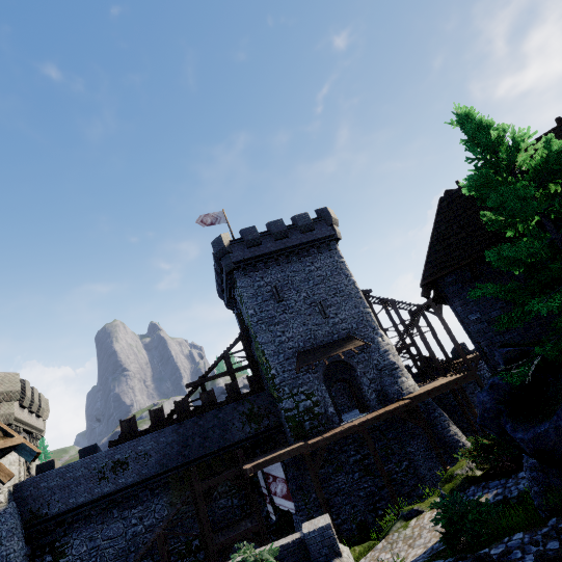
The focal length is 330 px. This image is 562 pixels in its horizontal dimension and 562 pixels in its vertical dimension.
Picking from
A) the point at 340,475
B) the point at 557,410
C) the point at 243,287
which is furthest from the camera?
the point at 243,287

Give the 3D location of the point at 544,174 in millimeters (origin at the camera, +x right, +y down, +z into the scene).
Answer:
(6647, -2727, 8763)

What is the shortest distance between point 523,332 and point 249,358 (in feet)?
73.8

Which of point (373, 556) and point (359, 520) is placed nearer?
point (373, 556)

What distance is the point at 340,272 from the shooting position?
29.4 metres

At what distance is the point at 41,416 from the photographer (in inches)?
1079

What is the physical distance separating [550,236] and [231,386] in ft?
76.3

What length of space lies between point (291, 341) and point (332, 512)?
1104 cm

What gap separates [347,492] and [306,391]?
655 cm

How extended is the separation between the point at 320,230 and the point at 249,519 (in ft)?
73.5

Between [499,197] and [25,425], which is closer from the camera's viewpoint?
[499,197]

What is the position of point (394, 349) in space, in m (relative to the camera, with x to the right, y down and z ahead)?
(8.93, 5.43, 27.40)

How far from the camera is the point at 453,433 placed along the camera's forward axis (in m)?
24.0

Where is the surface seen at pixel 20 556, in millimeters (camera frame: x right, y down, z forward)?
(-14807, 15564, 18542)

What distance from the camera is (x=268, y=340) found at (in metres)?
26.1

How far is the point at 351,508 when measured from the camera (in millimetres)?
21509

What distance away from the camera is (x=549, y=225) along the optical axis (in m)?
8.77

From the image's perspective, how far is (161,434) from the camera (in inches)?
931

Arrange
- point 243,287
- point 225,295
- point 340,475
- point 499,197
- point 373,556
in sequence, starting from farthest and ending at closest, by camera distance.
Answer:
point 225,295
point 243,287
point 340,475
point 373,556
point 499,197

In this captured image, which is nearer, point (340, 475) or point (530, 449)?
point (530, 449)

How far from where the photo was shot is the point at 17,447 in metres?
5.73

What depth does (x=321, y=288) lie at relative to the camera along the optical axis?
28522 mm

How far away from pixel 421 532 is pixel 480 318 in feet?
28.7
